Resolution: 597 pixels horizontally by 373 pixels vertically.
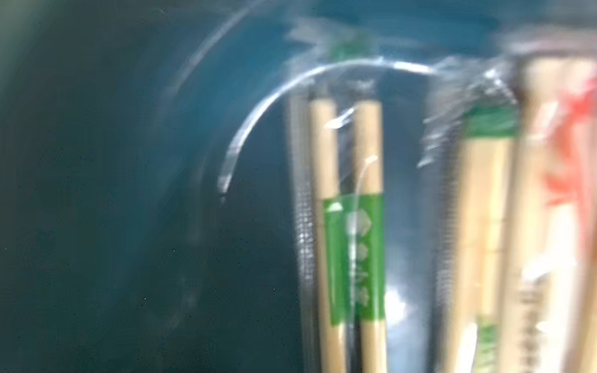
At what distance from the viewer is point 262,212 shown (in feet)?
0.307

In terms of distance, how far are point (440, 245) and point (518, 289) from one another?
0.071 ft

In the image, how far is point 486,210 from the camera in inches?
3.93

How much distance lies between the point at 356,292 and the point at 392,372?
0.021m

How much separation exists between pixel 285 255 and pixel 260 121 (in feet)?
0.093

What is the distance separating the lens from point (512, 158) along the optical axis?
0.098 metres

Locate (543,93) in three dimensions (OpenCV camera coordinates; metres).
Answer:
(0.053, -0.019, 0.095)

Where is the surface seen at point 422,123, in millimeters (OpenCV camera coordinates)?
(27, -13, 95)

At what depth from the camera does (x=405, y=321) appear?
0.101m

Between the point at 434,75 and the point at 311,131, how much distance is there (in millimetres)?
29

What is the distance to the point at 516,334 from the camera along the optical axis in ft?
0.341

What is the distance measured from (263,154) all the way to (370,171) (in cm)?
2.4

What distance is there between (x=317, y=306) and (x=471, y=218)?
0.132 feet

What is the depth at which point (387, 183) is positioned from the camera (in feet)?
0.313

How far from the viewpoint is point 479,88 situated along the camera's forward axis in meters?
0.094

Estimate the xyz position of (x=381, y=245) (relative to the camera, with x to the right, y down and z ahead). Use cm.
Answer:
(1.9, 1.2, 9.7)

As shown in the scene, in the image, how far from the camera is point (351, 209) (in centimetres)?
9.5

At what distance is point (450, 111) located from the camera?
0.311 feet
